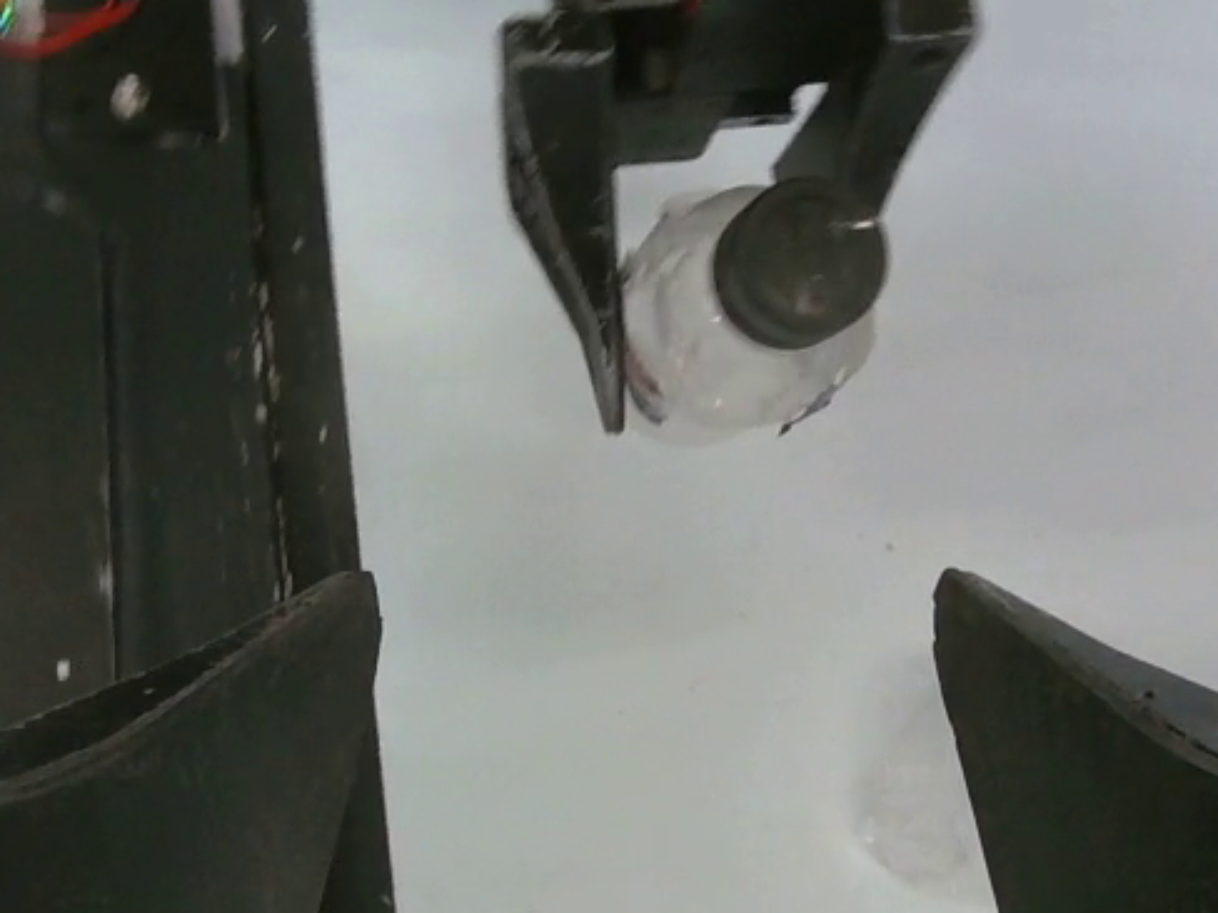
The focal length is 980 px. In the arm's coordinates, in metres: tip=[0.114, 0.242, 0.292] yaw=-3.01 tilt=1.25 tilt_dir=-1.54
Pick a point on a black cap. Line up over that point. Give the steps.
Black cap: at (802, 260)
Where the gripper would land: (469, 737)
Gap right in the image ≈ 0.030 m
Gap up in the image ≈ 0.066 m
Image right, in the arm's axes = (cos(yaw), sin(yaw)) = (cos(-3.01), sin(-3.01)) = (-0.991, -0.131)
Image up, in the arm's axes = (-sin(yaw), cos(yaw)) = (0.131, -0.991)
Move = gap right × image right + gap up × image up = 0.030 × (-0.991, -0.131) + 0.066 × (0.131, -0.991) = (-0.021, -0.069) m
Target = tip + move = (0.114, 0.242) + (-0.021, -0.069) = (0.093, 0.173) m
Distance to move = √((-0.021)² + (-0.069)²) = 0.072 m
Lined up before the move (within 0.02 m)? 0.072 ≥ 0.02, so no
